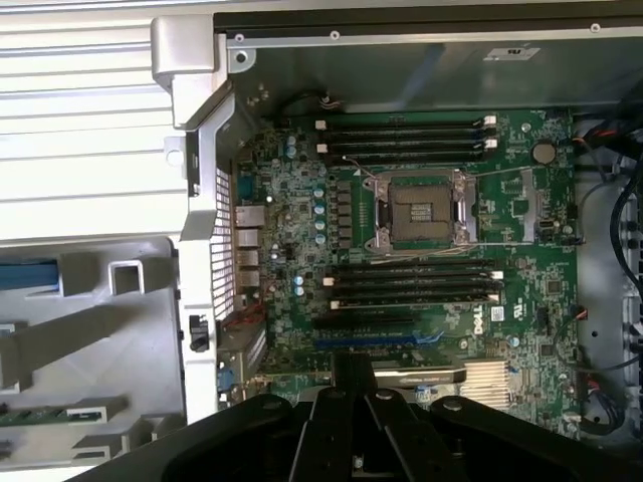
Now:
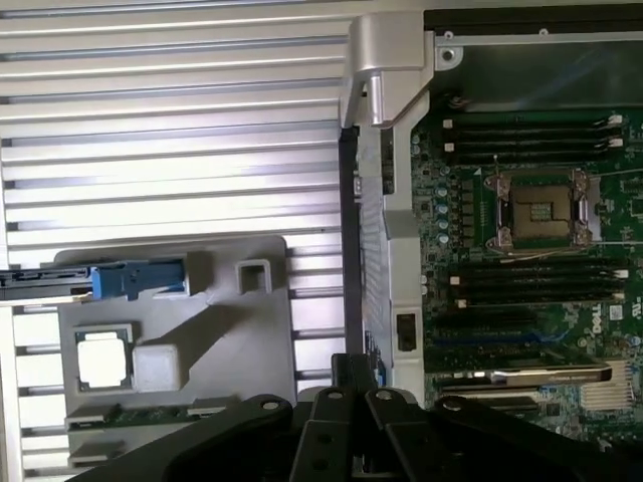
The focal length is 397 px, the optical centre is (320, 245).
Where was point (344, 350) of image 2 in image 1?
hidden
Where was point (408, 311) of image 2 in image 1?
[200, 312]
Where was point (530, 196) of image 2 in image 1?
[410, 197]
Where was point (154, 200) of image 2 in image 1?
[42, 201]
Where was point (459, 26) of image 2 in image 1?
[252, 29]
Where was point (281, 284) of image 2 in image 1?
[166, 285]
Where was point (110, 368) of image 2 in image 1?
out of view
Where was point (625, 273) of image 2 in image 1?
[500, 274]
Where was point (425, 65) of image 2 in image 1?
[217, 68]
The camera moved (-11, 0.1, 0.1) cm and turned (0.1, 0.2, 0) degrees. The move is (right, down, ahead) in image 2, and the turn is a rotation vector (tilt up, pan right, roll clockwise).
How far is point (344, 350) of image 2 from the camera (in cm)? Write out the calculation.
Same point in image 1: hidden, so can't triangulate
Depth by eye ≈ 37.7 cm
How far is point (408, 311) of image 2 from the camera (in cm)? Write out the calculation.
Same point in image 1: (200, 312)
Lens distortion: small
Corrected for the turn = (200, 312) rotated by (-0.1, -0.2, 0) degrees = (198, 313)
Disparity in x = 198 - 408 = -210 px
Pixels from centre = 198 - 320 = -122 px
Depth = (focal length · move right - pixels from centre · move ahead) / disparity = (397 · (-11) - (-122) · 0.1) / (-210) = (-4367 - (-12.2)) / (-210) = -4354.8 / (-210) = 20.7 cm
